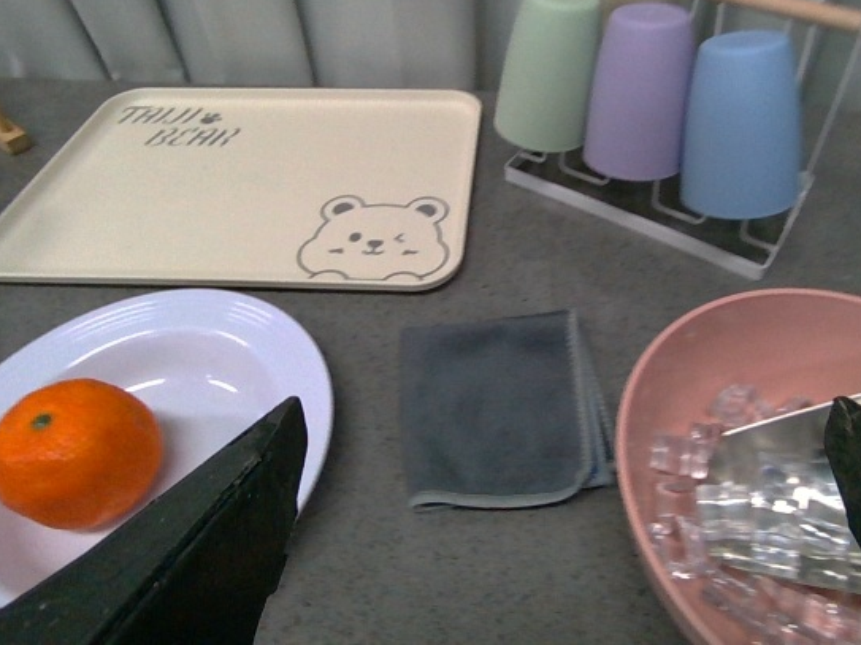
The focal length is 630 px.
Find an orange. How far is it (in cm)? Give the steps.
Pixel: (80, 442)
Opposite edges: (78, 379), (78, 528)
Apparent size = 528 − 379 = 149 px
Physical size ≈ 7.6 cm
Depth = focal length × physical size ÷ apparent size = 630 × 7.6 ÷ 149 = 32.1 cm
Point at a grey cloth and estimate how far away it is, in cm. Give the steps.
Pixel: (506, 422)
Opposite edges: (401, 424), (603, 402)
Apparent size = √((603 − 401)² + (424 − 402)²) = 203 px
Physical size ≈ 12.2 cm
Depth = focal length × physical size ÷ apparent size = 630 × 12.2 ÷ 203 = 37.9 cm
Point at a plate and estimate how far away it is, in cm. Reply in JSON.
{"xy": [210, 355], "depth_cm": 41.3}
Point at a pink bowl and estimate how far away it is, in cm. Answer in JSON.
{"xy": [792, 343], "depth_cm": 33.6}
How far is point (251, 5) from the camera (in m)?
0.617
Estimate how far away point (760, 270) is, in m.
0.458
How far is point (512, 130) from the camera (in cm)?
49.1
